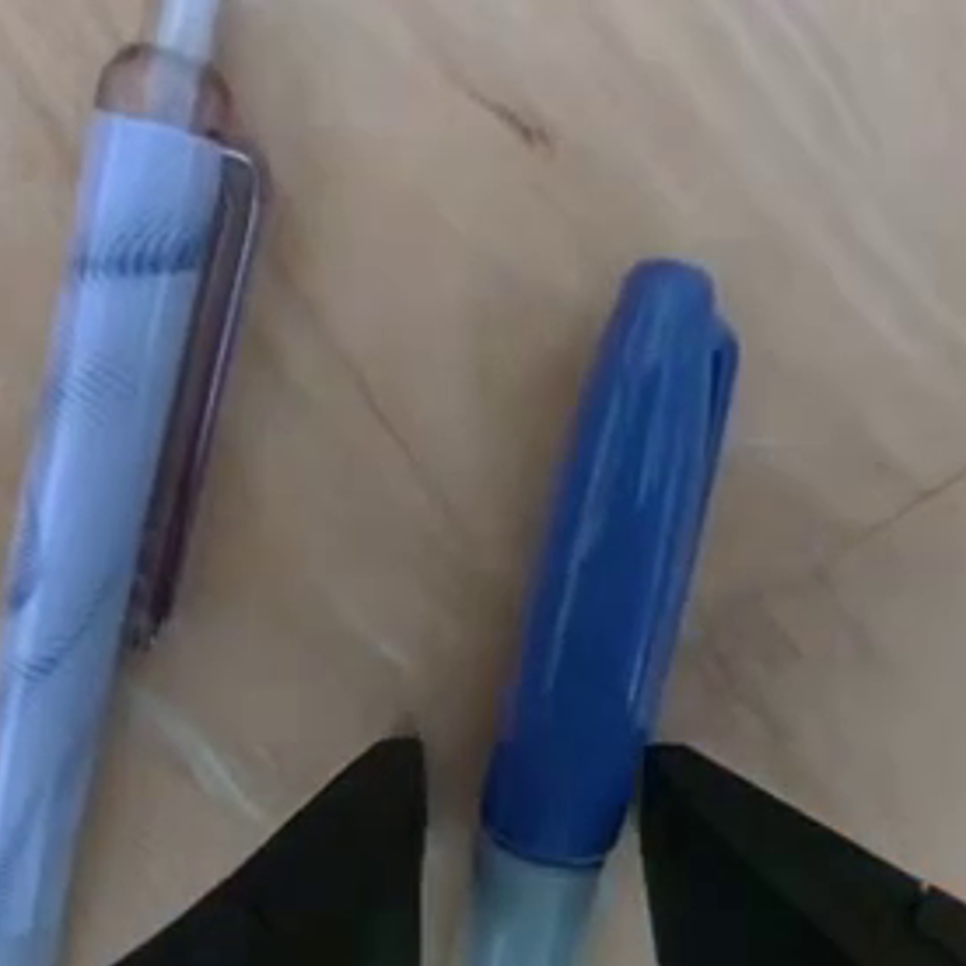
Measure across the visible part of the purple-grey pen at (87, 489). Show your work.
Actual size ≈ 1.4 cm
Endpoints: (25, 478), (194, 509)
Size in the image = √((194 − 25)² + (509 − 478)²) = 172 px
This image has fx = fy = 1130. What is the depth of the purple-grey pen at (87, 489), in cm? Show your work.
Depth = focal length × actual size / size in the image = 1130 × 1.4 / 172 = 9.2 cm
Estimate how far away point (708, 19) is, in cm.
8.9
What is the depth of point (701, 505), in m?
0.10
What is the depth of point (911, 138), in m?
0.09
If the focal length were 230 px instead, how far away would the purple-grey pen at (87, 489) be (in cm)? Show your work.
Depth = focal length × actual size / size in the image = 230 × 1.4 / 172 = 1.9 cm
